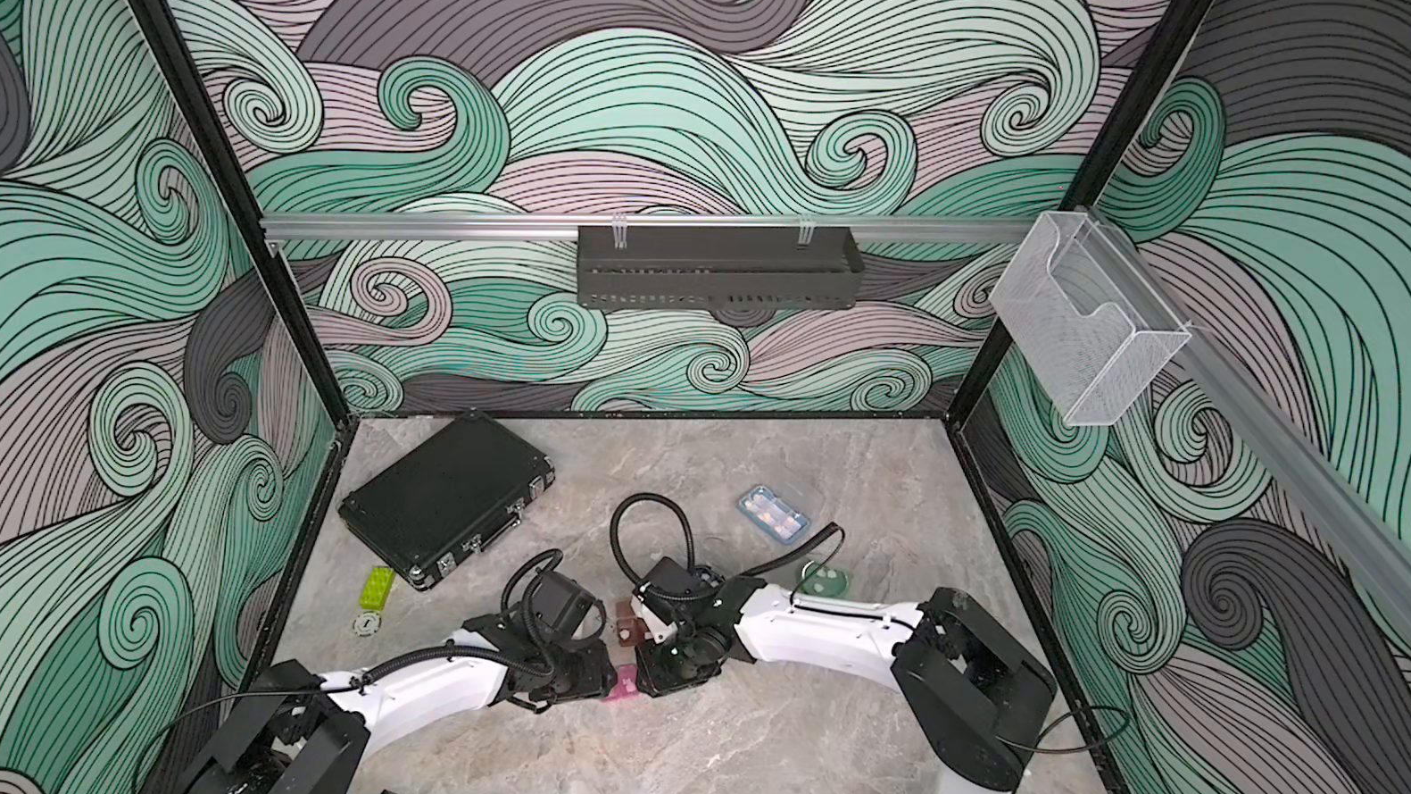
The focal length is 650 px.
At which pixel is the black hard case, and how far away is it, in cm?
(428, 510), 102.3 cm
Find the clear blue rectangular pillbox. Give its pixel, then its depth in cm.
(780, 518), 107.9 cm
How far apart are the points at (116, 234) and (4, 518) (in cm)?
33.6
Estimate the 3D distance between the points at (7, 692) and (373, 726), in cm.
41.2
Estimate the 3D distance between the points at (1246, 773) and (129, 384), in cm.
131.8
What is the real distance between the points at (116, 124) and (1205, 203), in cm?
125.4
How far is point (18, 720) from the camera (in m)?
0.608
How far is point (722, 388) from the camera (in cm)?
124.2
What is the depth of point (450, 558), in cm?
98.2
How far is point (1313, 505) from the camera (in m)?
0.606
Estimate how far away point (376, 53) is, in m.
0.815
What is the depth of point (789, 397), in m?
1.249
